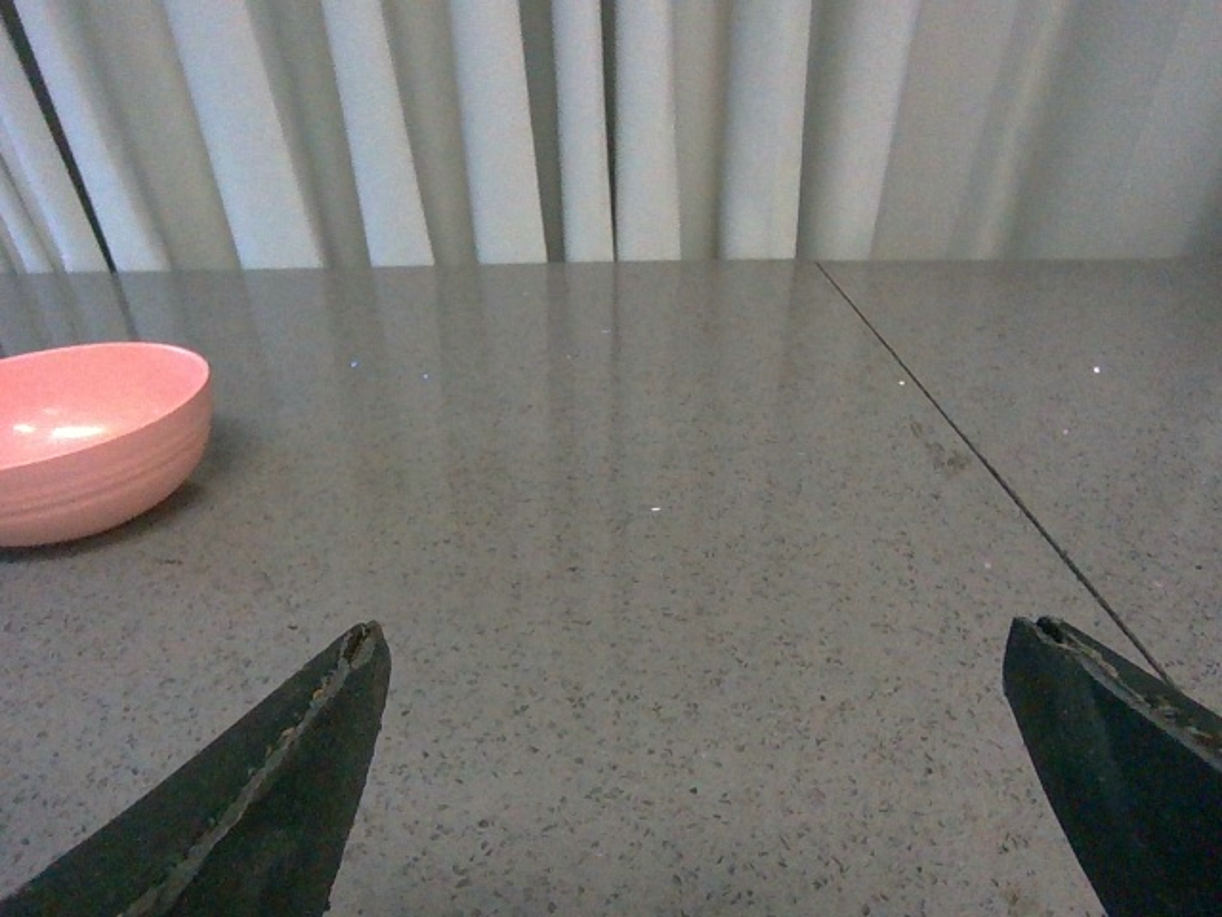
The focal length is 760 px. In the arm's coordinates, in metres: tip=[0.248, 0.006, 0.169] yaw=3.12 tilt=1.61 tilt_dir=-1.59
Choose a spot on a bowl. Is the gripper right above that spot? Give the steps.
Bowl: at (100, 402)
Spot straight below the gripper: below the picture
Gap right in the picture ≈ -0.276 m
Gap up in the picture ≈ 0.281 m
Picture right, in the arm's axes = (cos(yaw), sin(yaw)) = (cos(3.12), sin(3.12)) = (-1.000, 0.022)
Picture up, in the arm's axes = (-sin(yaw), cos(yaw)) = (-0.022, -1.000)
Move = gap right · picture right + gap up · picture up = -0.276 · (-1.000, 0.022) + 0.281 · (-0.022, -1.000) = (0.270, -0.287) m
Goal = tip + move = (0.248, 0.006) + (0.270, -0.287) = (0.518, -0.281) m
Length of the move = √(0.270² + (-0.287)²) = 0.394 m
Lined up (within 0.02 m)? 0.394 ≥ 0.02, so no
